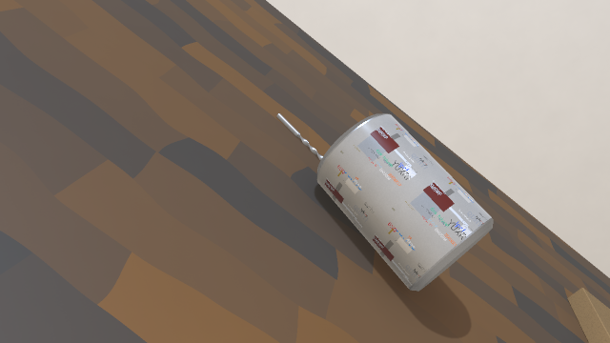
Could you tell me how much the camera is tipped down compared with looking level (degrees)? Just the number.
24
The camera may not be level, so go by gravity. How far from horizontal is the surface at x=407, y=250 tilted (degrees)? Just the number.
79
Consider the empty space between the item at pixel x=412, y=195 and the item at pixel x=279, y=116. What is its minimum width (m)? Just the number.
0.02
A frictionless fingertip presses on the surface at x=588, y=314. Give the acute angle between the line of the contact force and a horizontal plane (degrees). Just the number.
0
